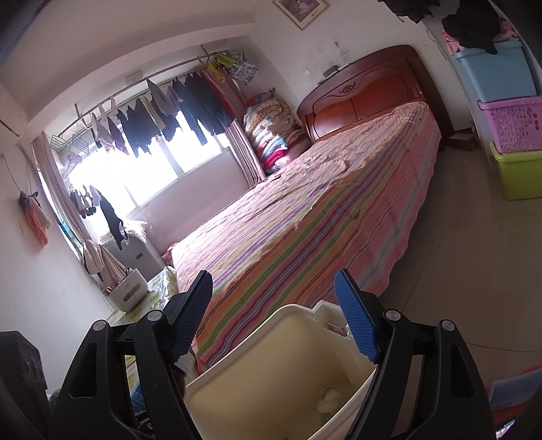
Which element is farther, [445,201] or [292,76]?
[292,76]

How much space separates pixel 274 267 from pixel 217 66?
9.672 ft

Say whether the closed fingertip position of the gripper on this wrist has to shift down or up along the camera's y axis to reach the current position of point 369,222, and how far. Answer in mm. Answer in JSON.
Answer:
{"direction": "up", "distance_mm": 37}

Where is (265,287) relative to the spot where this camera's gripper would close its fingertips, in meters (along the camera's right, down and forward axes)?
(-0.017, 0.100, 0.293)

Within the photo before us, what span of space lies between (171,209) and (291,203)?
7.980 ft

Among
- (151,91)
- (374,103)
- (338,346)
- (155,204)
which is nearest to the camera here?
(338,346)

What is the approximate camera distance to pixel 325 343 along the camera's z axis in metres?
0.236

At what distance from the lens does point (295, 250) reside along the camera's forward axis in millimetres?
470

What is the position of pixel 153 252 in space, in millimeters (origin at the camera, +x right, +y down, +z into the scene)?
(-1380, 351, 2107)

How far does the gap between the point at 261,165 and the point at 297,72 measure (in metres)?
1.416

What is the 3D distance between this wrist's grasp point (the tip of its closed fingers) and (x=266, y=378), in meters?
0.202

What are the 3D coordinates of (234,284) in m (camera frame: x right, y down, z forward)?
(-0.080, 0.131, 0.417)

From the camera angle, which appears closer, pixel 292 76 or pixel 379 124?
pixel 379 124

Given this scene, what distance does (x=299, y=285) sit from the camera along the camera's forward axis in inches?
17.92

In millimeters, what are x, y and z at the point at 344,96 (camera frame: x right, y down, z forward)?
(740, -1305, 1779)

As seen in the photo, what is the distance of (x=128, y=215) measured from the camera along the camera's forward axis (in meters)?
2.311

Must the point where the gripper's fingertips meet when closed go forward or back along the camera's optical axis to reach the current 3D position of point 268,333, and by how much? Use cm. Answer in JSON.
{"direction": "forward", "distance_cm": 11.4}

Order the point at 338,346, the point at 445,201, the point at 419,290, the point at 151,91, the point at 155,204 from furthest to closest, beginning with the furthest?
the point at 155,204
the point at 151,91
the point at 445,201
the point at 419,290
the point at 338,346

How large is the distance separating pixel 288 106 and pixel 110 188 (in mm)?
2693

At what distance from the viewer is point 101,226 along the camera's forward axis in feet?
5.835

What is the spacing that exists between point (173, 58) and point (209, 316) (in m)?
3.092

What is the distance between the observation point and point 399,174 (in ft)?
2.291

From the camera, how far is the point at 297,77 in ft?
6.796

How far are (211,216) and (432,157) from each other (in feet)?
8.914

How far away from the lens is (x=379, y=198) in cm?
61.2

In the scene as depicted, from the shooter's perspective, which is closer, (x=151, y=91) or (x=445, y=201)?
(x=445, y=201)

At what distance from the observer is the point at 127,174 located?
2315 mm
